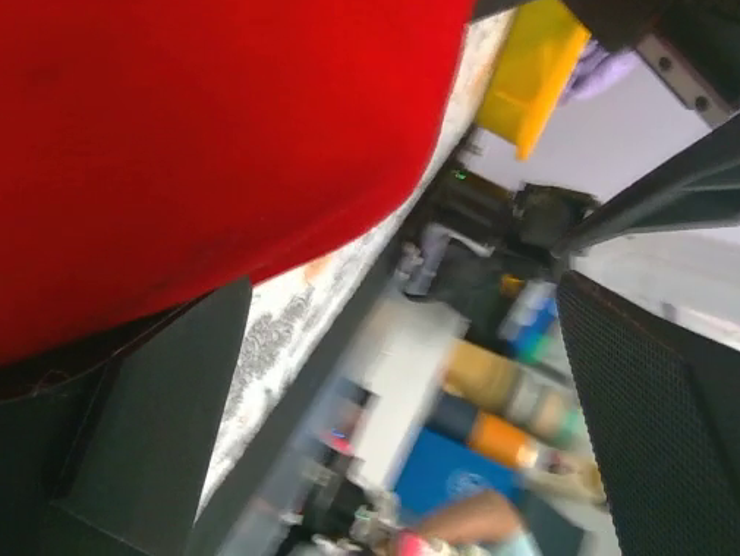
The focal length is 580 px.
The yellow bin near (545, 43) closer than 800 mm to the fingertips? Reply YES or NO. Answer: YES
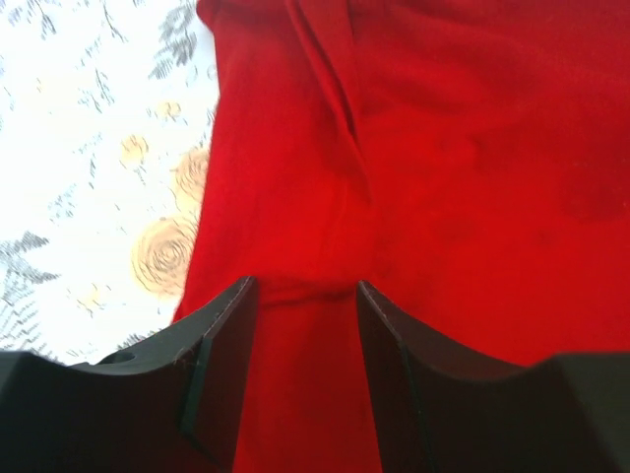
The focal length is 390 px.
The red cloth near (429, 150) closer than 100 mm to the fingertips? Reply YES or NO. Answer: YES
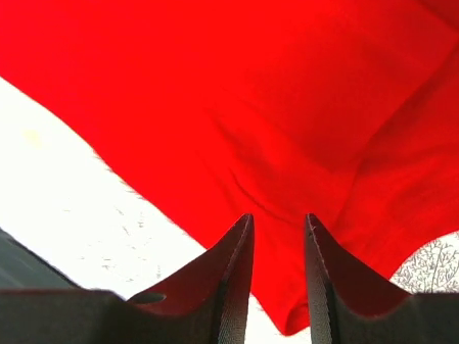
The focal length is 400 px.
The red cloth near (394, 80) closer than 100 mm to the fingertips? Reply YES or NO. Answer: YES
